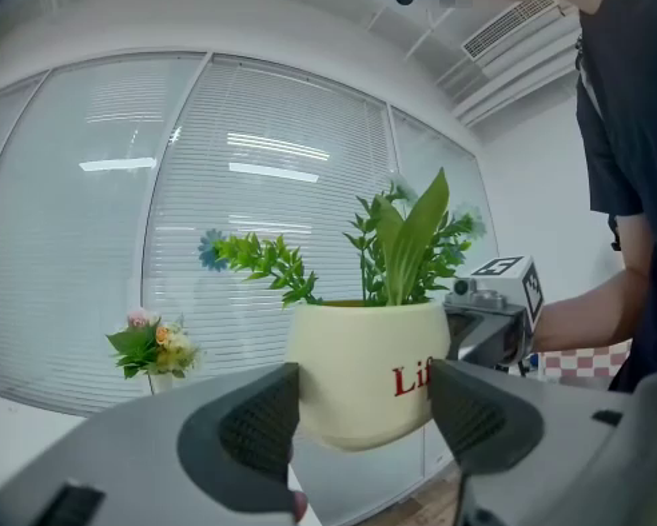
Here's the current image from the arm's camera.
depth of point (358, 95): 98.1 cm
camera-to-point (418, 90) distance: 121.4 cm
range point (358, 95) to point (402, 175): 57.0 cm
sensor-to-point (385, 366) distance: 7.3 cm
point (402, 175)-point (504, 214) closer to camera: point (402, 175)
